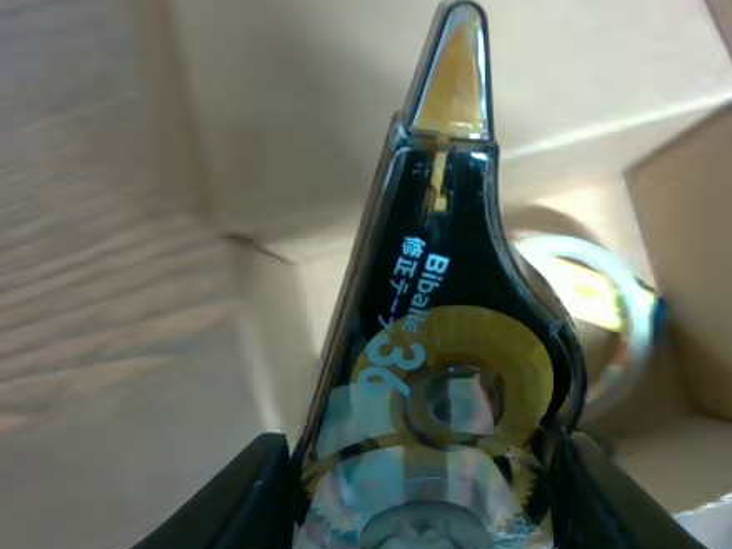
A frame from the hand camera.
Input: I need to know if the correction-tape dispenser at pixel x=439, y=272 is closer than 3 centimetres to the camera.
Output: no
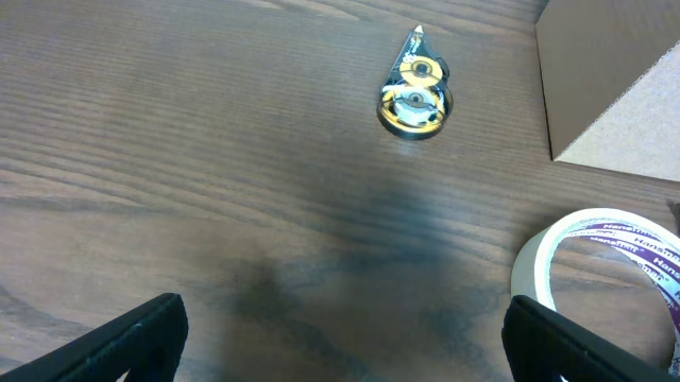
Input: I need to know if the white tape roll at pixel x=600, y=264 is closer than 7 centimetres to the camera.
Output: no
